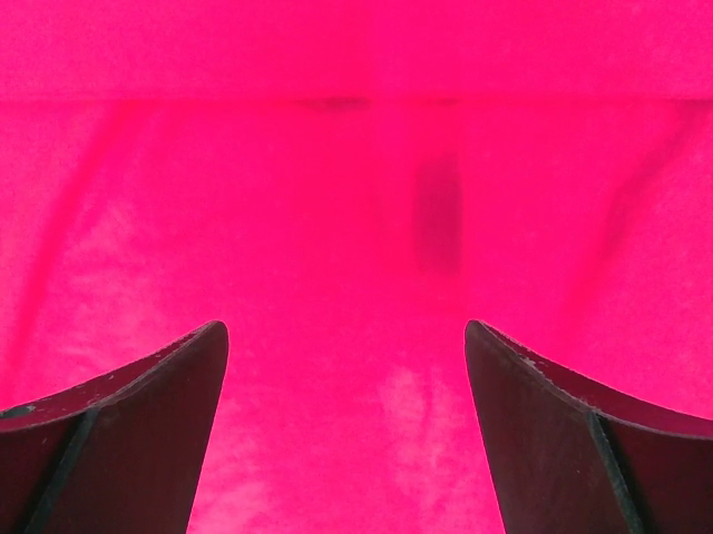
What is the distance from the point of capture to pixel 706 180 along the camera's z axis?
6.87 inches

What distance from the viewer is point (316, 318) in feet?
0.711

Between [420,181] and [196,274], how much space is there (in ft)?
0.395

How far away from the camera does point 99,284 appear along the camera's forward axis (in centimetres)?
23.1

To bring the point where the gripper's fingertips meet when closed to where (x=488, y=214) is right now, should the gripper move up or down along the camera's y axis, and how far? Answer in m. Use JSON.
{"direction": "up", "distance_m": 0.045}

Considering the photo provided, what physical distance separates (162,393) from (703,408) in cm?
22.7

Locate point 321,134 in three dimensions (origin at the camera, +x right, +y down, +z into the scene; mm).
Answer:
(-16, -61, 195)

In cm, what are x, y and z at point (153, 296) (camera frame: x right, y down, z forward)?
(-10.7, 1.4, 22.8)

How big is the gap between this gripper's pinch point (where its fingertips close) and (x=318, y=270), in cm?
6.7

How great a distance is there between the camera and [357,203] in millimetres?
200

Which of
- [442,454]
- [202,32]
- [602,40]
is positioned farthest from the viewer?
[442,454]

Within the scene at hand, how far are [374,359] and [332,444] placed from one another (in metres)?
0.055

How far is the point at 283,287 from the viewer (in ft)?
0.708

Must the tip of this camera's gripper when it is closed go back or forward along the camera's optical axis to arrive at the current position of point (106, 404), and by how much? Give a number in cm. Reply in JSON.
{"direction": "back", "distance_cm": 7.1}

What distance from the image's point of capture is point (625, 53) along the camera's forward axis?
0.167 metres

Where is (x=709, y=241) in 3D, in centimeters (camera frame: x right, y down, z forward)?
(14.7, -1.2, 18.0)

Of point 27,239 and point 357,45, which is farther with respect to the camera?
point 27,239

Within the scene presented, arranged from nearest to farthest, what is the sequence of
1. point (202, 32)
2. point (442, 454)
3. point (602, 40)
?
point (602, 40)
point (202, 32)
point (442, 454)

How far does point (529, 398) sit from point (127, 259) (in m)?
0.206

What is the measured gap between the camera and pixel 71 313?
238 millimetres

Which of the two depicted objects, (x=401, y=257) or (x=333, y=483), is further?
(x=333, y=483)

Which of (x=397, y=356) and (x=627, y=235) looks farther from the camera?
(x=397, y=356)

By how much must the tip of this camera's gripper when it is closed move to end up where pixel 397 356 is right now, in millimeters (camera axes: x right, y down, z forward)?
(24, 22, 66)

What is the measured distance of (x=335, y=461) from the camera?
234mm

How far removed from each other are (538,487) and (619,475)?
0.031 meters

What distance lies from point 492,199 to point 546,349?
74 mm

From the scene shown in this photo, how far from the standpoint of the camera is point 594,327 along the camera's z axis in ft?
0.640
